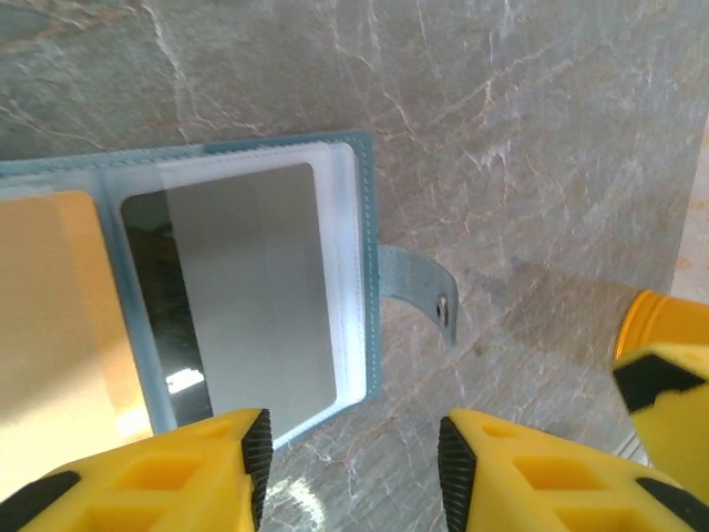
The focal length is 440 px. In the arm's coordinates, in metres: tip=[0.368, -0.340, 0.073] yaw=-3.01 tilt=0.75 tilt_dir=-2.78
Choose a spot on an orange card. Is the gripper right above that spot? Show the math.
Orange card: at (50, 321)
Going straight down, the gripper lands at: (246, 351)
Gap right in the picture ≈ -0.045 m
Gap up in the picture ≈ 0.023 m
Picture right, in the arm's axes = (cos(yaw), sin(yaw)) = (cos(-3.01), sin(-3.01)) = (-0.991, -0.131)
Picture up, in the arm's axes = (-sin(yaw), cos(yaw)) = (0.131, -0.991)
Move = gap right × picture right + gap up × picture up = -0.045 × (-0.991, -0.131) + 0.023 × (0.131, -0.991) = (0.048, -0.017) m
Target = tip + move = (0.368, -0.340) + (0.048, -0.017) = (0.416, -0.357) m
Length of the move = √(0.048² + (-0.017)²) = 0.051 m
Lined up (within 0.02 m)? 0.051 ≥ 0.02, so no
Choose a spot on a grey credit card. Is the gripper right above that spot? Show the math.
Grey credit card: at (249, 299)
Going straight down, the gripper lands at: (246, 351)
Gap right in the picture ≈ 0.003 m
Gap up in the picture ≈ 0.016 m
Picture right, in the arm's axes = (cos(yaw), sin(yaw)) = (cos(-3.01), sin(-3.01)) = (-0.991, -0.131)
Picture up, in the arm's axes = (-sin(yaw), cos(yaw)) = (0.131, -0.991)
Move = gap right × picture right + gap up × picture up = 0.003 × (-0.991, -0.131) + 0.016 × (0.131, -0.991) = (-0.001, -0.016) m
Target = tip + move = (0.368, -0.340) + (-0.001, -0.016) = (0.367, -0.356) m
Length of the move = √((-0.001)² + (-0.016)²) = 0.016 m
Lined up (within 0.02 m)? 0.016 < 0.02, so yes
